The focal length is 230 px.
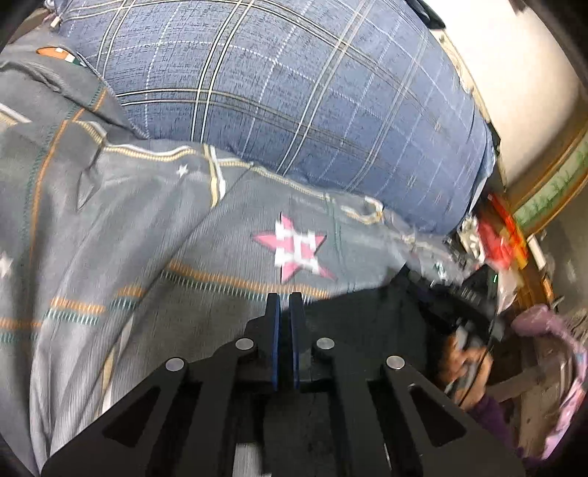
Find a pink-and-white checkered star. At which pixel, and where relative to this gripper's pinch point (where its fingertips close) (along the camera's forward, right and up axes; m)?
(294, 246), offset (0.134, 0.013, 0.028)

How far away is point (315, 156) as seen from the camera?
368 millimetres

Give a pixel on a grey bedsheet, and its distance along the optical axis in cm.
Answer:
[129,239], 15.8 cm

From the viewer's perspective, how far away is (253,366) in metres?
0.070

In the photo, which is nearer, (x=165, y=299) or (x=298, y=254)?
(x=165, y=299)

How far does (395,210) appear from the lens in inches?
21.18

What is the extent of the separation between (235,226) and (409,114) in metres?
0.407

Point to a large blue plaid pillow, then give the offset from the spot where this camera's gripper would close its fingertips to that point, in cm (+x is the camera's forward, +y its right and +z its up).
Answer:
[276, 92], offset (14.0, -1.0, 24.4)

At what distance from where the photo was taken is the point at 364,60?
0.266 meters

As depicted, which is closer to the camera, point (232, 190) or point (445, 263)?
point (232, 190)

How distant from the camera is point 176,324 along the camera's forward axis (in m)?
0.150

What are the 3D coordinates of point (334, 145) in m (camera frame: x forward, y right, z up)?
(0.359, 0.088, 0.162)

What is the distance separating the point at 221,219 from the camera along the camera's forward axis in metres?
0.230

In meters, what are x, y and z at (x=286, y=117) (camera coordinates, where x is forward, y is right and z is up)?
(0.302, 0.005, 0.183)

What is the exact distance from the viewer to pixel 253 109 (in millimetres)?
278

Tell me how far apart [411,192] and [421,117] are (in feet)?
0.649

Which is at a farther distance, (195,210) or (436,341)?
(436,341)

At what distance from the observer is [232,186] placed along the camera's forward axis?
27.5 centimetres

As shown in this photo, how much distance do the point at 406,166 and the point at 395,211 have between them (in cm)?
14.1

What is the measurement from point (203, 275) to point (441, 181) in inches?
25.17
